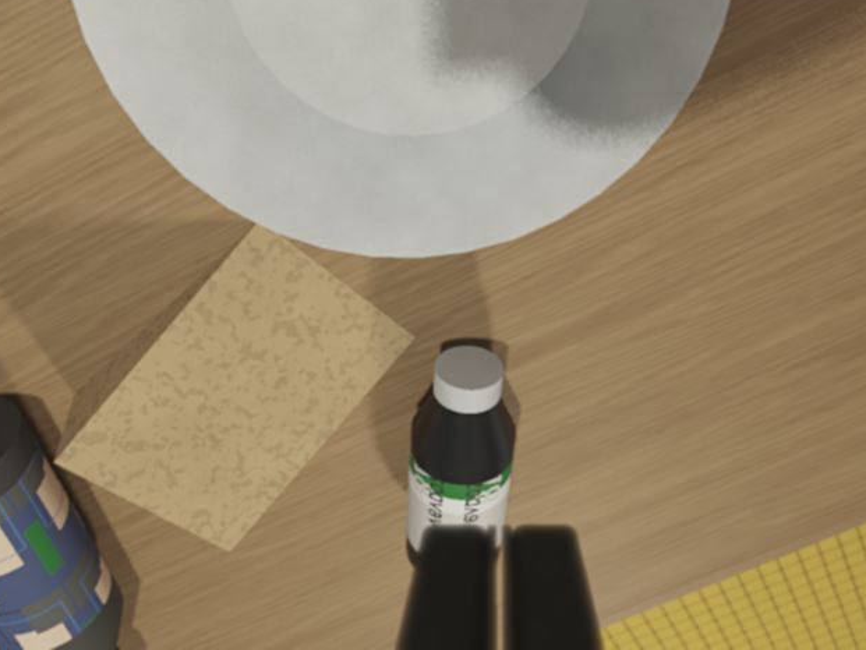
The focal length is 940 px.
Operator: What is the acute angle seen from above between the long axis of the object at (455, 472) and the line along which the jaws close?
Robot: 85°
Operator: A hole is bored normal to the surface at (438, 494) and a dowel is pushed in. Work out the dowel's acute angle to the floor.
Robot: 58°
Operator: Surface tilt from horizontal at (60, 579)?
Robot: 50°
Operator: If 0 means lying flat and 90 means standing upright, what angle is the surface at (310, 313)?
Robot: 19°
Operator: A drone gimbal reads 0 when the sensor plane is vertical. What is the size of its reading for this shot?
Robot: 52°
